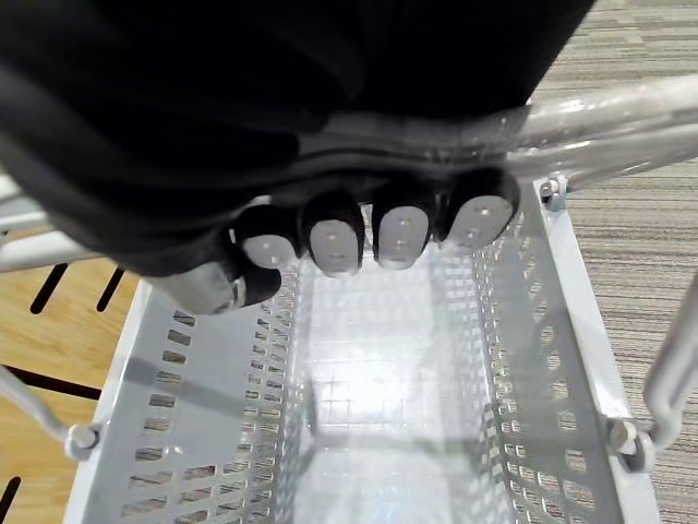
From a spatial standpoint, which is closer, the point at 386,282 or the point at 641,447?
the point at 641,447

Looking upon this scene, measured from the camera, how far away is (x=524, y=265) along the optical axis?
0.594ft

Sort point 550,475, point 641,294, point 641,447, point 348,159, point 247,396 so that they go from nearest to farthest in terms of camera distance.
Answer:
point 348,159, point 641,447, point 550,475, point 247,396, point 641,294

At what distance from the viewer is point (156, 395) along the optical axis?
0.179m

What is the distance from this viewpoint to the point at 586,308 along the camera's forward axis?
13.6cm

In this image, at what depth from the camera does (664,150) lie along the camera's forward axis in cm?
7.5

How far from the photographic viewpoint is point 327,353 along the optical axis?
0.358 m

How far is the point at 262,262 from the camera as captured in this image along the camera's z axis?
0.087 m

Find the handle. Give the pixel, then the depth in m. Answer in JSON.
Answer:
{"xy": [611, 109], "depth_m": 0.066}

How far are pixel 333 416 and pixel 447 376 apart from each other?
0.396 feet

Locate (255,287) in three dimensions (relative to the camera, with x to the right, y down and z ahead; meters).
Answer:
(-0.025, 0.004, 0.096)

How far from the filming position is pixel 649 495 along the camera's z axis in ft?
0.329

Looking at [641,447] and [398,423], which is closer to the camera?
[641,447]

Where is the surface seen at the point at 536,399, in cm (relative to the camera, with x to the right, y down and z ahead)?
(10.4, 6.6, 17.5)

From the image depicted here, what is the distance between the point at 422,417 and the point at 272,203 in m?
0.295

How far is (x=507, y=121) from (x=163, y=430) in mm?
209

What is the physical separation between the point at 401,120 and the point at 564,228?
0.128 metres

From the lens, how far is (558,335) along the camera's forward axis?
14.4 cm
